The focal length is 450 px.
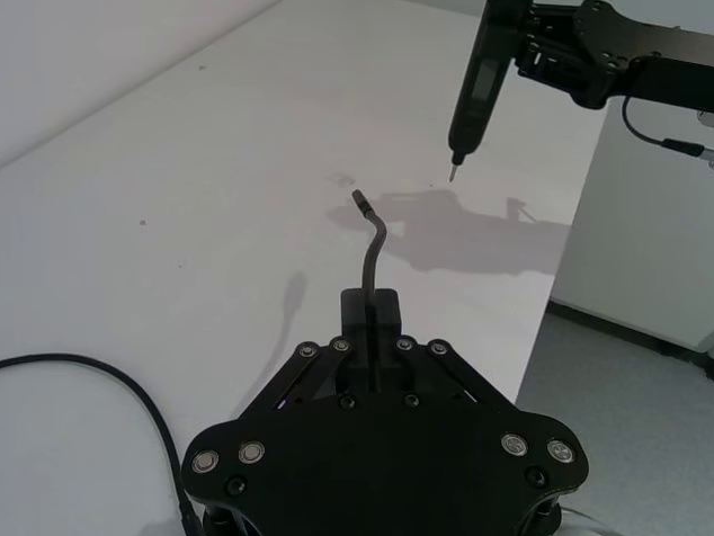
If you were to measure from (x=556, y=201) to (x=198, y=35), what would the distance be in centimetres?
53.8

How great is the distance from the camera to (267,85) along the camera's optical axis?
0.62 metres

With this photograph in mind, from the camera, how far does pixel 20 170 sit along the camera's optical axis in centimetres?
41.4

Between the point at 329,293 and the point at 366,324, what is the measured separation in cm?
20.4

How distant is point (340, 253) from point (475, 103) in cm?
17.0

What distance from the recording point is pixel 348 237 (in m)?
0.41

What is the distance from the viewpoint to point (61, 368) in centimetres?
28.2

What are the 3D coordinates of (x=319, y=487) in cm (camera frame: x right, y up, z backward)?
(-0.8, -4.6, -9.2)

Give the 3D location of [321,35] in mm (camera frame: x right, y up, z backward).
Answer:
(-62, 404, -769)

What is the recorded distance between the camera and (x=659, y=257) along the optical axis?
103.2 cm

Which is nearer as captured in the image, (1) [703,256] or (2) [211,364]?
(2) [211,364]

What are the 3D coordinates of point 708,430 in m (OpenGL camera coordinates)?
(0.877, -0.406, -1.095)

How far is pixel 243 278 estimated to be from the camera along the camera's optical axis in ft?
1.18

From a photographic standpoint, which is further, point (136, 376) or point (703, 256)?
point (703, 256)

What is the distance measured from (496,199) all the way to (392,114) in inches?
8.06

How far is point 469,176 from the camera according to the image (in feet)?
1.63

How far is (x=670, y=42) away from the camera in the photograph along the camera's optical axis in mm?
263

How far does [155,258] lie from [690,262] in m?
1.13

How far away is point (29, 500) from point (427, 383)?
23.0cm

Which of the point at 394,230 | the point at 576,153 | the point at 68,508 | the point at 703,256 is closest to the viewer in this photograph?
the point at 68,508

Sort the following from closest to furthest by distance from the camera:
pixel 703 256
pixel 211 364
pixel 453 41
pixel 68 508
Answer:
1. pixel 68 508
2. pixel 211 364
3. pixel 453 41
4. pixel 703 256

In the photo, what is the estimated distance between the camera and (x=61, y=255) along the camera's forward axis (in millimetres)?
349

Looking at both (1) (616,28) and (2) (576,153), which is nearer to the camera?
(1) (616,28)
